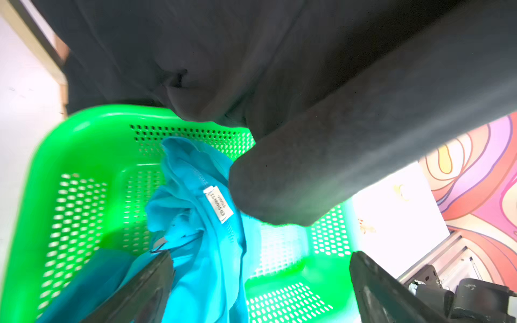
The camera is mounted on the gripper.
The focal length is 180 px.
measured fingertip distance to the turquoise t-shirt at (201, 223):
11.0 centimeters
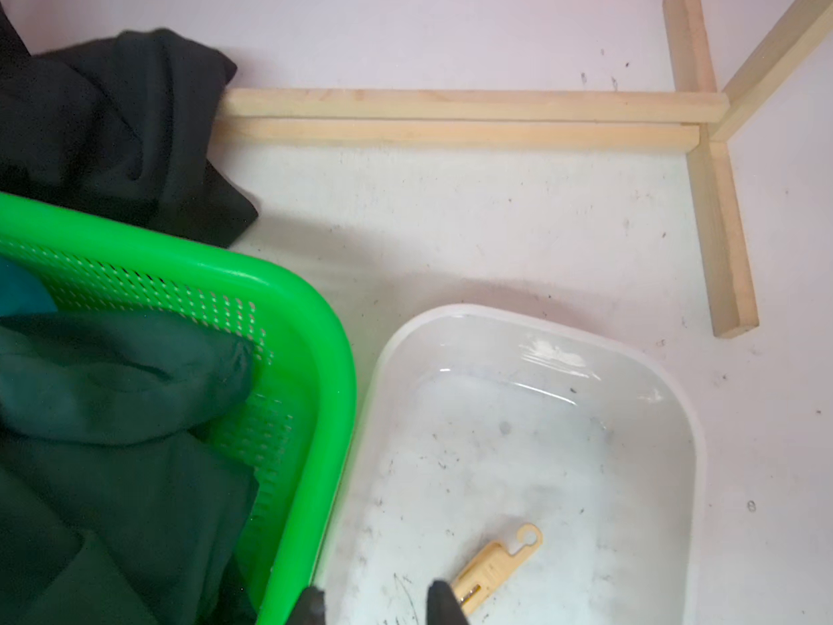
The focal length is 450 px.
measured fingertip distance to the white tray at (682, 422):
20.4 centimeters
